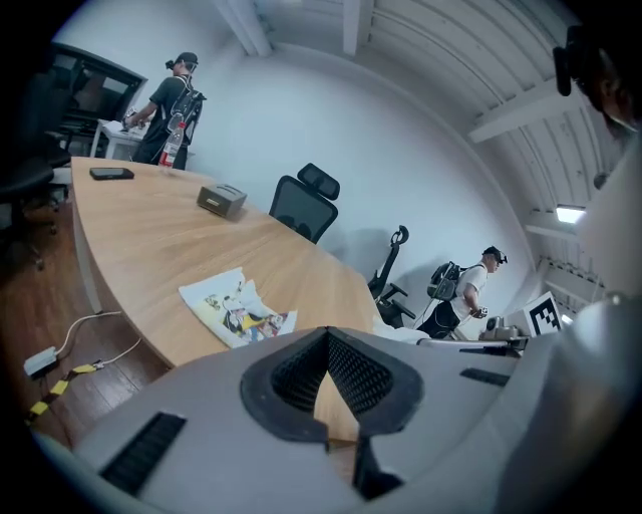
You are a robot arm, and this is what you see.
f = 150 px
viewer distance to the point at column 340, row 163 ... 140 centimeters
viewer distance to the point at column 437, row 226 ... 152 centimeters
viewer distance to the point at column 422, row 246 ... 159 centimeters
viewer distance to the point at column 204, row 281 ... 20 centimeters
